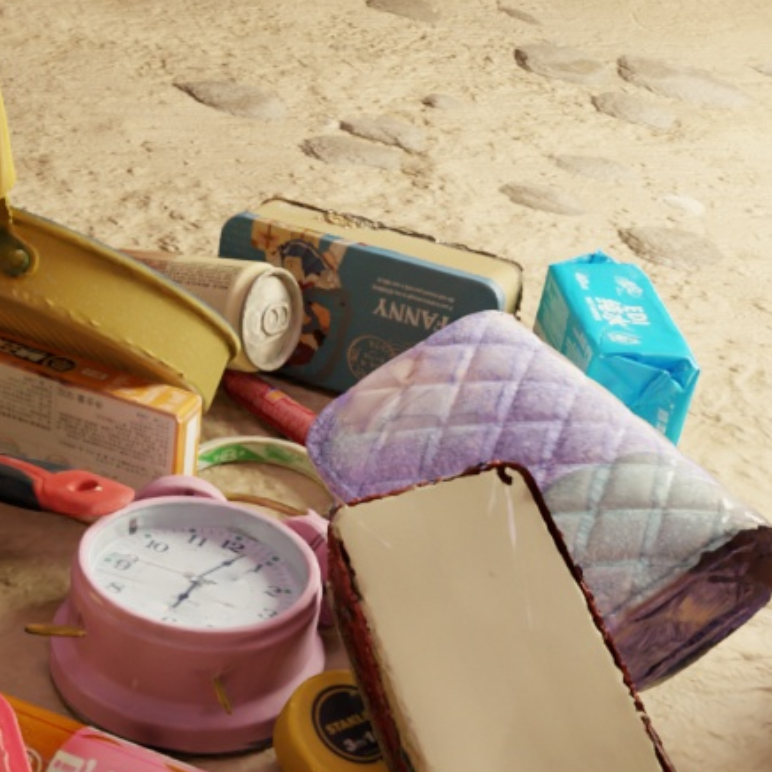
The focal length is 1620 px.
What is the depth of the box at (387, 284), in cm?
90.5
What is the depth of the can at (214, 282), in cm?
89.3
